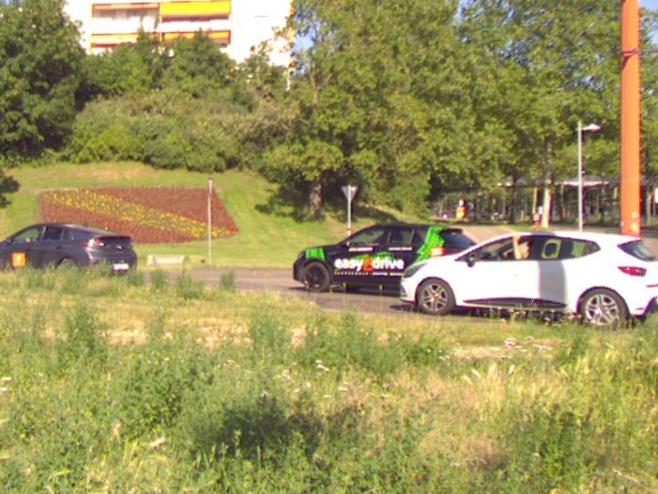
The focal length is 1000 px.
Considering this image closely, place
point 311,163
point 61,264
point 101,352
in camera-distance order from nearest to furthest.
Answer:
point 101,352, point 61,264, point 311,163

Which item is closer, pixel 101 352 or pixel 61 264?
pixel 101 352

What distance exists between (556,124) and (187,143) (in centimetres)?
2945

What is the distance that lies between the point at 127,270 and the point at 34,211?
97.7ft

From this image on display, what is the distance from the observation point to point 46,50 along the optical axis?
161ft

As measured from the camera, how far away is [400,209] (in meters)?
61.9

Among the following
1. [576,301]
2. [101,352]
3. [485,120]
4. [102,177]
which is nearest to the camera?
[101,352]

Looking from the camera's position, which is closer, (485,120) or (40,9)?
(40,9)

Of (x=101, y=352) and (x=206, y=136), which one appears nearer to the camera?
(x=101, y=352)

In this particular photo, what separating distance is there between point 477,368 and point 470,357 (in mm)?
986

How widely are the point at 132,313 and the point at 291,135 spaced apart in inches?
1275

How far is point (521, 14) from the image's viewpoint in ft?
257

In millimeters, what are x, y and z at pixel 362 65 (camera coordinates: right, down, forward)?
(1418, -8100, 47175)

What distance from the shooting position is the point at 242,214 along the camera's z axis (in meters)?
48.5

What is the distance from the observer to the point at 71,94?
52.1m

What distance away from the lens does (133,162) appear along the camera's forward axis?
53405mm

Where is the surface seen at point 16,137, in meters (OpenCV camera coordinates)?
(-16.23, -5.54, 50.45)

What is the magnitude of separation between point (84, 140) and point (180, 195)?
677 centimetres

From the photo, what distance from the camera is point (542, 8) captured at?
76811 millimetres

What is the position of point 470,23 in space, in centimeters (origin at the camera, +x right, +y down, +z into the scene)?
(984, -1575, 7580)

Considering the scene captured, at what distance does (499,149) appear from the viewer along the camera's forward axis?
72668mm

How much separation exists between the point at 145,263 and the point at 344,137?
2735cm

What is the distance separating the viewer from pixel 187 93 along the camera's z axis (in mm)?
58008
